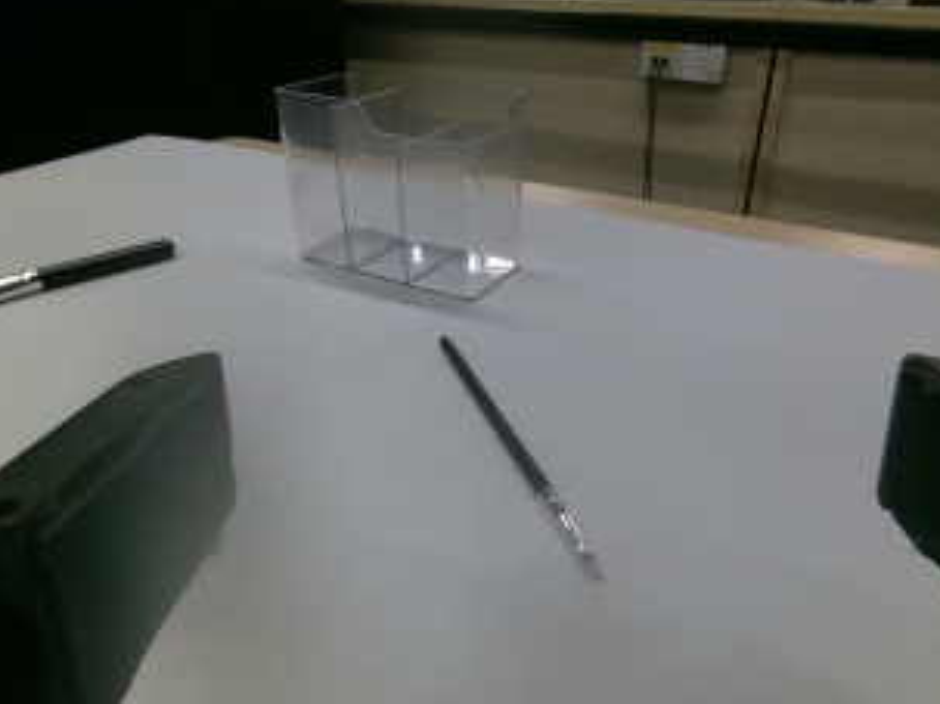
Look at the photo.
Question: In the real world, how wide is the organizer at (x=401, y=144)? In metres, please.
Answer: 0.132 m or so.

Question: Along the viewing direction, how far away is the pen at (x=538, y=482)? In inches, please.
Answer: Close to 9.2 in.

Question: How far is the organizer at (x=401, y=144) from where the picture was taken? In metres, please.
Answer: Roughly 0.333 m from the viewpoint.

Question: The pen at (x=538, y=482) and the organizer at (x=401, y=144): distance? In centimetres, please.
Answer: Roughly 18.6 cm in a straight line.

